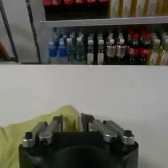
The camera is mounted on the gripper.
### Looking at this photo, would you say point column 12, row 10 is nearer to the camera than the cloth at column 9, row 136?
Nope.

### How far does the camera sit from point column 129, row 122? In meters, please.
Depth: 0.225 meters.

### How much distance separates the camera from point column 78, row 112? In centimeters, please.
24.4 centimeters from the camera.

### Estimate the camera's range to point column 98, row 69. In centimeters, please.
About 34.7 centimeters.

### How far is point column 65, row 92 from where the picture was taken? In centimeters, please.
It's about 28.5 centimeters away.

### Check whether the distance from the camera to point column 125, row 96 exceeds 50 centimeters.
Nope.

